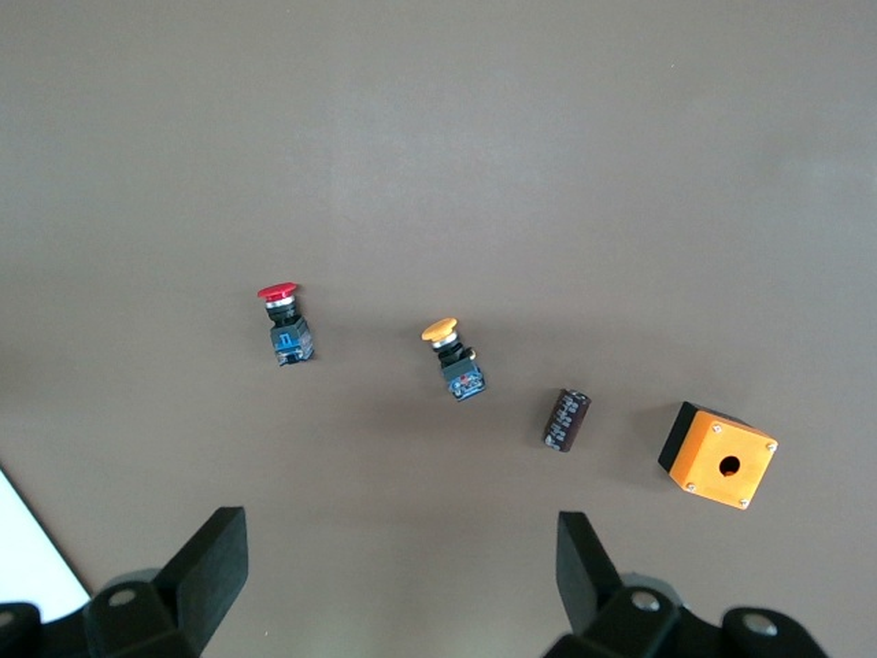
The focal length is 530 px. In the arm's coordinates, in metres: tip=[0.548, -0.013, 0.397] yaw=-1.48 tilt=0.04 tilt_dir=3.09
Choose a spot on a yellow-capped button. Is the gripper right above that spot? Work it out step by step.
Yellow-capped button: at (436, 332)
Where the gripper would land: (429, 334)
Gap right in the picture ≈ 0.007 m
Gap up in the picture ≈ 0.001 m
Picture right, in the arm's axes = (cos(yaw), sin(yaw)) = (cos(-1.48), sin(-1.48)) = (0.091, -0.996)
Picture up, in the arm's axes = (-sin(yaw), cos(yaw)) = (0.996, 0.091)
Move = gap right * picture right + gap up * picture up = 0.007 * (0.091, -0.996) + 0.001 * (0.996, 0.091) = (0.002, -0.007) m
Target = tip + move = (0.548, -0.013) + (0.002, -0.007) = (0.550, -0.020) m
Distance to move = sqrt(0.002^2 + (-0.007)^2) = 0.007 m
Lined up (within 0.02 m)? 0.007 < 0.02, so yes
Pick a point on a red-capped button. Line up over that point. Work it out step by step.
Red-capped button: at (281, 291)
Where the gripper would land: (429, 334)
Gap right in the picture ≈ -0.144 m
Gap up in the picture ≈ 0.044 m
Picture right, in the arm's axes = (cos(yaw), sin(yaw)) = (cos(-1.48), sin(-1.48)) = (0.091, -0.996)
Picture up, in the arm's axes = (-sin(yaw), cos(yaw)) = (0.996, 0.091)
Move = gap right * picture right + gap up * picture up = -0.144 * (0.091, -0.996) + 0.044 * (0.996, 0.091) = (0.031, 0.147) m
Target = tip + move = (0.548, -0.013) + (0.031, 0.147) = (0.579, 0.134) m
Distance to move = sqrt(0.031^2 + 0.147^2) = 0.150 m
Lined up to begin with (within 0.02 m)? 0.150 >= 0.02, so no
